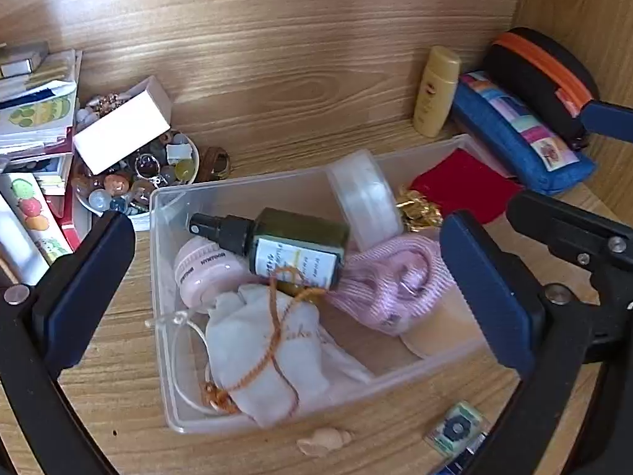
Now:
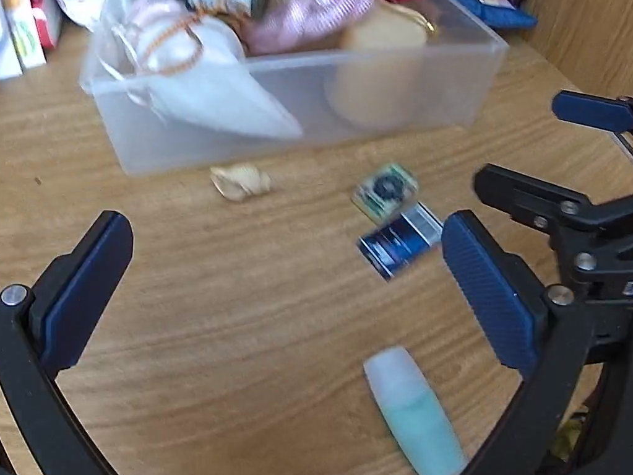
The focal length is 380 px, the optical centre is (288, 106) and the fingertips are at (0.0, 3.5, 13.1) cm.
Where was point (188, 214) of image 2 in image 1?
[274, 467]
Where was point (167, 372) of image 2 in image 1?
out of view
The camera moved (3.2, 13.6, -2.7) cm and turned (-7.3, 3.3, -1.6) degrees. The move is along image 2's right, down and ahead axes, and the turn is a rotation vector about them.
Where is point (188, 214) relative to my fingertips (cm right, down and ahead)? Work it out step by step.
In image 1: (274, 467)
Lens distortion: too large to triangulate
Depth by eye ≈ 20.0 cm
Right of the camera ≈ -5.5 cm
Down from the camera ≈ 6.0 cm
From the fingertips = (right, down, depth) − fingertips = (-5.5, 6.0, 20.0) − (0.0, 3.5, 13.1) = (-5.5, 2.5, 6.9) cm
Between the fingers? no
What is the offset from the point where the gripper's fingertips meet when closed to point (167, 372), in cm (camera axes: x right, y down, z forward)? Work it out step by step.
In image 1: out of view, so can't triangulate
Depth by eye ≈ 13.2 cm
Right of the camera ≈ -5.4 cm
Down from the camera ≈ 11.8 cm
From the fingertips = (right, down, depth) − fingertips = (-5.4, 11.8, 13.2) − (0.0, 3.5, 13.1) = (-5.4, 8.3, 0.1) cm
Between the fingers? no
